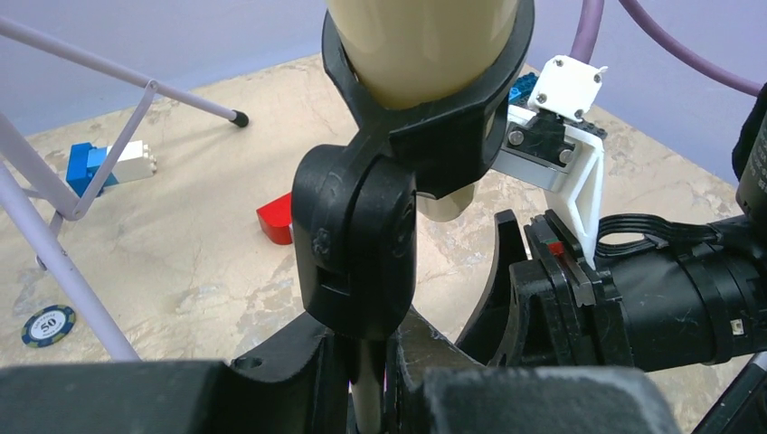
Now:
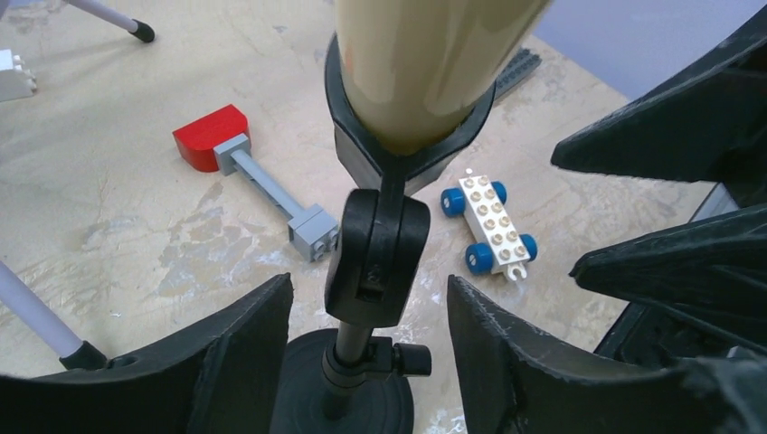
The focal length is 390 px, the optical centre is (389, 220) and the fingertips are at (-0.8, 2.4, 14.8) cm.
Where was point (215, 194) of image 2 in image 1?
[288, 266]
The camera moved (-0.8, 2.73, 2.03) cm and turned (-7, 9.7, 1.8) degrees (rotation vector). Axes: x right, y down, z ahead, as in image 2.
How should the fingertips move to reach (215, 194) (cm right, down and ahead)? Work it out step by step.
Same point in image 1: (288, 266)
Lens distortion: small
Without the rotation = (288, 266) rotated by (7, -9.7, -1.8) degrees = (215, 224)
Disparity in y = 224 − 194 = 30 px
Pixels from centre = 224 − 220 = 4 px
Depth = (focal length × move down − pixels from centre × move ahead) / disparity = (390 × 2.73 − 4 × 2.03) / 30 = (1064.7 − 8.12) / 30 = 1056.58 / 30 = 35.2 cm
Right of the camera = (x − centre x) × depth / focal length = (215 − 389) × 35.2 / 390 = -15.7 cm
Down from the camera = (y − centre y) × depth / focal length = (194 − 220) × 35.2 / 390 = -2.3 cm
Offset = (right, down, depth) − fingertips = (-15.7, -2.3, 35.2) − (-0.8, 2.4, 14.8) = (-14.9, -4.7, 20.4) cm
Is that point where the fingertips would close? no
